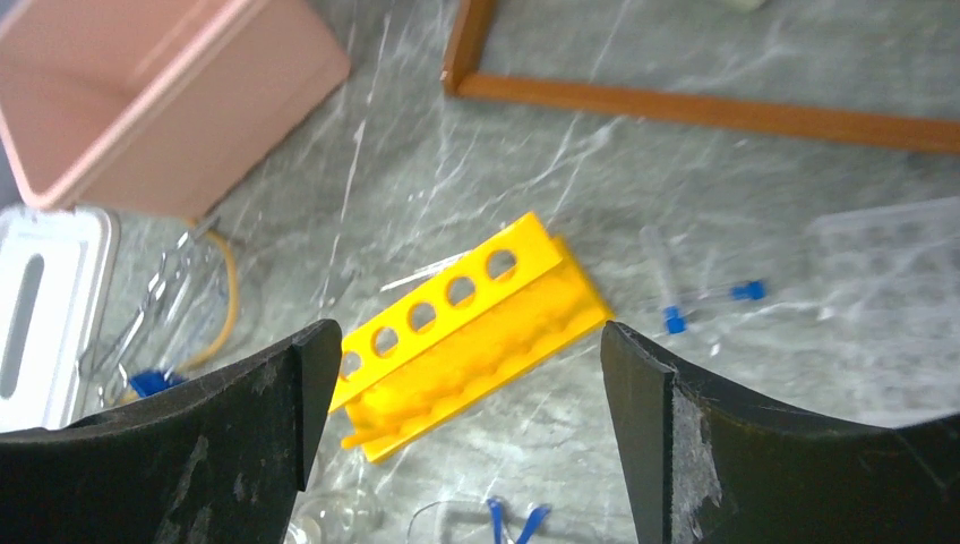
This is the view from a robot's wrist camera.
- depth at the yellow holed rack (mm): 380
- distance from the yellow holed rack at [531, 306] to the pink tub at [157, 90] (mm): 325
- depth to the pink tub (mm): 364
